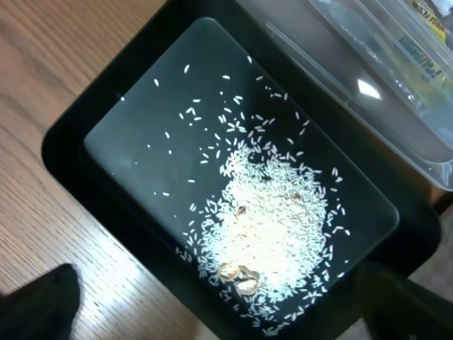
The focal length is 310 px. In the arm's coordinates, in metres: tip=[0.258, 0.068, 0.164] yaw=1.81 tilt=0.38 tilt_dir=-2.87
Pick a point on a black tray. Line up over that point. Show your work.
Black tray: at (98, 137)
Where the gripper would land: (216, 193)
Offset right in the picture ≈ -0.105 m
Offset up in the picture ≈ 0.048 m
Picture right, in the arm's axes = (cos(yaw), sin(yaw)) = (cos(1.81), sin(1.81)) = (-0.237, 0.972)
Picture up, in the arm's axes = (-sin(yaw), cos(yaw)) = (-0.972, -0.237)
Move = offset right × picture right + offset up × picture up = -0.105 × (-0.237, 0.972) + 0.048 × (-0.972, -0.237) = (-0.022, -0.113) m
New position = tip + move = (0.258, 0.068) + (-0.022, -0.113) = (0.236, -0.045) m
Distance to move = √((-0.022)² + (-0.113)²) = 0.115 m
Lined up before moving (within 0.02 m)? 0.115 ≥ 0.02, so no
